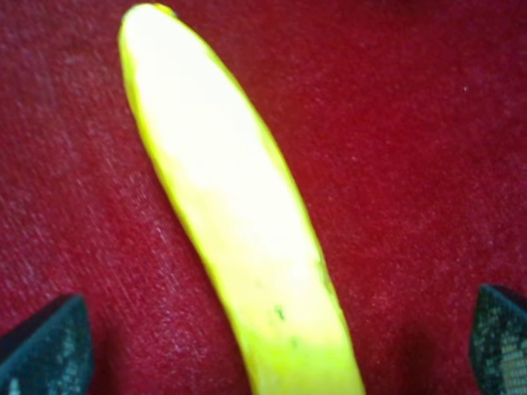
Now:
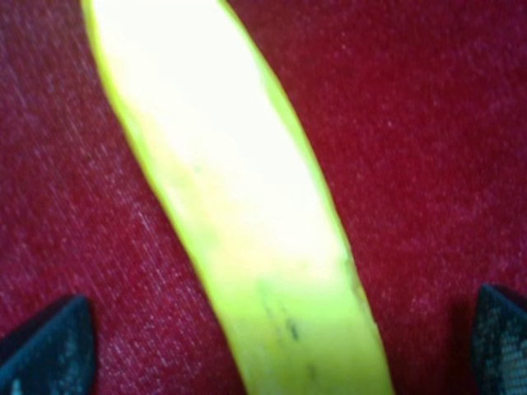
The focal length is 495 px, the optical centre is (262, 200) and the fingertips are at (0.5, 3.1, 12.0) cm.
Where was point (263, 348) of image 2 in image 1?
[258, 327]
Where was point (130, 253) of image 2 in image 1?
[150, 260]
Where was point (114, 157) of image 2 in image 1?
[140, 185]
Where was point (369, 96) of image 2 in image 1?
[337, 137]
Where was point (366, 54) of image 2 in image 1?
[335, 105]
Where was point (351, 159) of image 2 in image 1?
[324, 185]
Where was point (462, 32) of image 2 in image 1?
[408, 87]
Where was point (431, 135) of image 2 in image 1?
[385, 166]
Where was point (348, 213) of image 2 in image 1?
[322, 227]
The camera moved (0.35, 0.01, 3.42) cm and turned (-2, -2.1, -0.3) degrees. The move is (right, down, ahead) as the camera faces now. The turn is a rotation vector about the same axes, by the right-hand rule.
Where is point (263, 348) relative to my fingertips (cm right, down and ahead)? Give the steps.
Same point in image 1: (258, 327)
Lens distortion: small
Corrected for the turn = (258, 327) rotated by (2, 2.1, 0.3) degrees = (275, 309)
Shift in y = 309 - 348 = -39 px
Pixels from centre = 309 - 200 = 109 px
Depth = (focal length × move down - pixels from centre × move ahead) / shift = (495 × 0.01 - 109 × 3.42) / (-39) = (4.95 - 372.78) / (-39) = -367.83 / (-39) = 9.4 cm
Right of the camera = (x - centre x) × depth / focal length = (263 - 262) × 9.4 / 495 = 0.0 cm
Down from the camera = (y - centre y) × depth / focal length = (348 - 200) × 9.4 / 495 = 2.8 cm
Offset = (right, down, depth) - fingertips = (0.0, 2.8, 9.4) - (0.5, 3.1, 12.0) = (-0.5, -0.3, -2.6) cm
Would closing now pinch that exact spot? maybe
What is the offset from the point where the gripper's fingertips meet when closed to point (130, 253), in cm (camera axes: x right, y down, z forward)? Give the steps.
Same point in image 1: (150, 260)
Lens distortion: small
Corrected for the turn = (150, 260) rotated by (2, 2.1, 0.3) degrees = (169, 242)
Shift in x = 169 - 130 = 39 px
Pixels from centre = 169 - 262 = -93 px
Depth = (focal length × move right - pixels from centre × move ahead) / shift = (495 × 0.35 - (-93) × 3.42) / 39 = (173.25 - (-318.06)) / 39 = 491.31 / 39 = 12.6 cm
Right of the camera = (x - centre x) × depth / focal length = (130 - 262) × 12.6 / 495 = -3.4 cm
Down from the camera = (y - centre y) × depth / focal length = (253 - 200) × 12.6 / 495 = 1.3 cm
Offset = (right, down, depth) - fingertips = (-3.4, 1.3, 12.6) - (0.5, 3.1, 12.0) = (-3.9, -1.8, 0.6) cm
Would closing now pinch that exact spot? maybe
